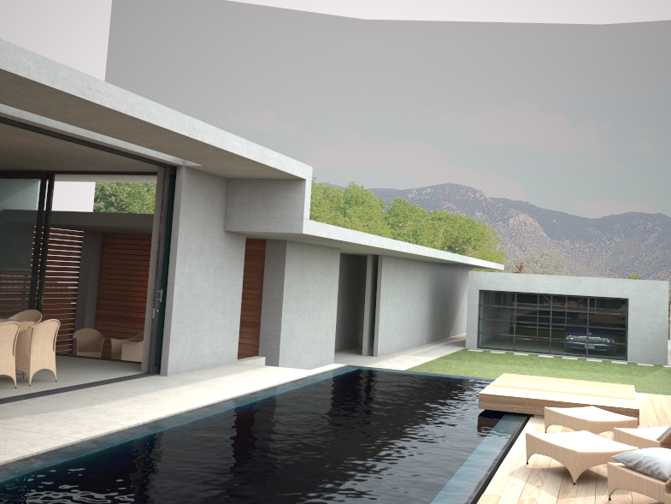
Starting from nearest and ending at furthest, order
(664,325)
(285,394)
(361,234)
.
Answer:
1. (285,394)
2. (361,234)
3. (664,325)

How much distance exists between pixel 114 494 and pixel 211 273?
735cm

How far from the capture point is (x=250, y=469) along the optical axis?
6673mm

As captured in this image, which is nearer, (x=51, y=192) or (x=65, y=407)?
(x=65, y=407)

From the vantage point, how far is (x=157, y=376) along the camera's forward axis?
11.7 meters

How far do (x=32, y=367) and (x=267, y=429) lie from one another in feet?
12.3

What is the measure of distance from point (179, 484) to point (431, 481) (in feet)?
6.83

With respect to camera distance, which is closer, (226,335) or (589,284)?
(226,335)

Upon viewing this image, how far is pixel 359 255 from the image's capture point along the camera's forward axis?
24.6 meters

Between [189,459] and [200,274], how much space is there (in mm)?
6001

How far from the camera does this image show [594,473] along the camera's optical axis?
7052 mm

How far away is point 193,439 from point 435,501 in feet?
9.13

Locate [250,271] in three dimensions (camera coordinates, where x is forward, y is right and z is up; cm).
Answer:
(1760, -197, -44)

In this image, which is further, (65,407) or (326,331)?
(326,331)

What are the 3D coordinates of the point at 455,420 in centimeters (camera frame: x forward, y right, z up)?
(940, 148, -206)

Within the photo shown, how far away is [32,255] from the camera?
13.9 meters

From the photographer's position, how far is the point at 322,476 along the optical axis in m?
6.56

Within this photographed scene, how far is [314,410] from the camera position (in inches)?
378

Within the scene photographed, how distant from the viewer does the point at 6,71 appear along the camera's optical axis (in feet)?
21.4

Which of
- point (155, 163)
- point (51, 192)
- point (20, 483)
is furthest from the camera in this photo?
point (51, 192)

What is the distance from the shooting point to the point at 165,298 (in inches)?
477

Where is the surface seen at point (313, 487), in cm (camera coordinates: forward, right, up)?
(620, -17, -188)

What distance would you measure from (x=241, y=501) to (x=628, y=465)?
9.99 ft
